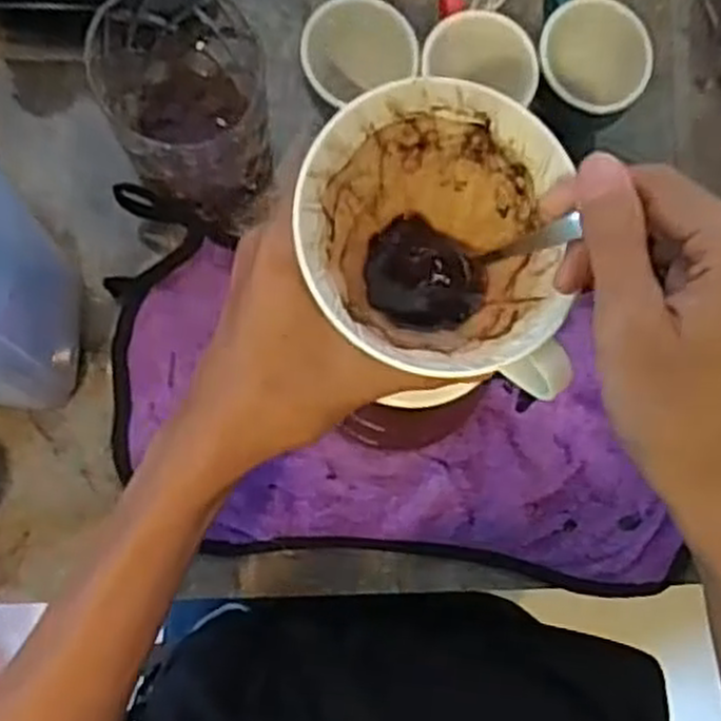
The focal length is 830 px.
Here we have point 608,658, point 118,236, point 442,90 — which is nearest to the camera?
point 442,90

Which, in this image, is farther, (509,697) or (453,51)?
(453,51)

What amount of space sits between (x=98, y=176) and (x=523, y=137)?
0.943 ft

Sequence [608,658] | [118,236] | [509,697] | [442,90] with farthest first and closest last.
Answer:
1. [118,236]
2. [608,658]
3. [509,697]
4. [442,90]

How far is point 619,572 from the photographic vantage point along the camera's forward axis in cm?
48.3

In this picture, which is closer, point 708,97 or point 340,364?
point 340,364

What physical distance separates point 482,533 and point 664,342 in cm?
24.1

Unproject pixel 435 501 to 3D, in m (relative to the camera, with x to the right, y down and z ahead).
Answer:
(0.046, 0.085, 0.488)

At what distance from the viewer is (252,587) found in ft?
1.577

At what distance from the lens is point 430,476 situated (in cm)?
49.0

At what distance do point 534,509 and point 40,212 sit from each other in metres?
0.339

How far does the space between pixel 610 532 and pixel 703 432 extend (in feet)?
0.779

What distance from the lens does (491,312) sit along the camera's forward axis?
1.204 feet

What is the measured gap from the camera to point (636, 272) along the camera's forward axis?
28.4 cm

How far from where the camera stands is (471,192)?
0.378 m

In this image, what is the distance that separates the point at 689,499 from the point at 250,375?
0.176 m

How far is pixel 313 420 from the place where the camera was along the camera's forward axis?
35.9cm

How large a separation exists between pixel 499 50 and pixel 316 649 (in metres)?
0.339

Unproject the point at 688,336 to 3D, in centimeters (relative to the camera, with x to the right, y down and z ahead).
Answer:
(10.8, -0.7, 27.2)

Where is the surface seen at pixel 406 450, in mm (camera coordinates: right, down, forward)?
(28, 55, 492)

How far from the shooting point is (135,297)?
20.17 inches

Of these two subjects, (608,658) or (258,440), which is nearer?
(258,440)

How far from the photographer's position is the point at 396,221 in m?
0.389
